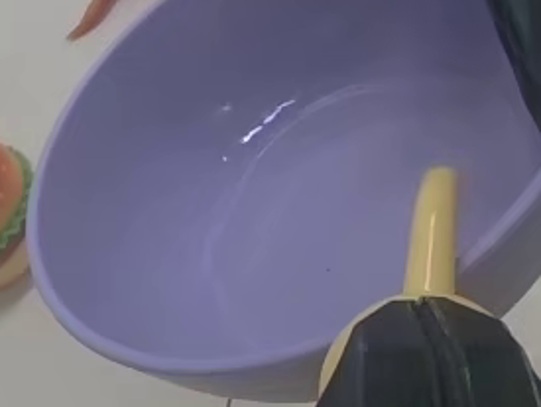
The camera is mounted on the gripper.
**If I drew a straight line from the spot at (357, 54) to the spot at (142, 32), how long would it be (millimeters)?**
Best guess: 54 mm.

**How far is the yellow nozzle from me, looking through this camera (millimeters)?**
Its depth is about 113 mm.

